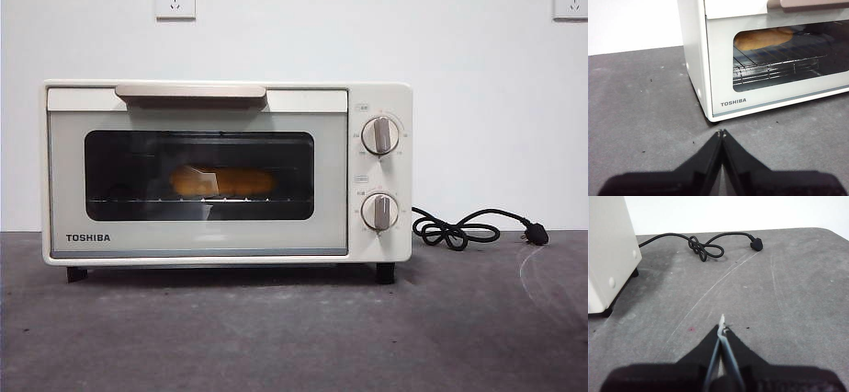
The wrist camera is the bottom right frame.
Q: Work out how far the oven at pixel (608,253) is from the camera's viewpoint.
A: The oven at pixel (608,253) appears at a camera distance of 0.30 m.
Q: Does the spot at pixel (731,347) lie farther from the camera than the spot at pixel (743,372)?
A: yes
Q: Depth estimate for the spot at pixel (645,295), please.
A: In this image, the depth of the spot at pixel (645,295) is roughly 0.37 m.
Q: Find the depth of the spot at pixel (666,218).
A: The spot at pixel (666,218) lies at roughly 0.68 m from the camera.
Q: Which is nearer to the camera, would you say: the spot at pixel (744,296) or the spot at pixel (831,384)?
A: Weighing the spot at pixel (744,296) against the spot at pixel (831,384) for camera distance, the nearer is the spot at pixel (831,384).
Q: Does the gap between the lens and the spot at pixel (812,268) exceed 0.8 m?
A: no
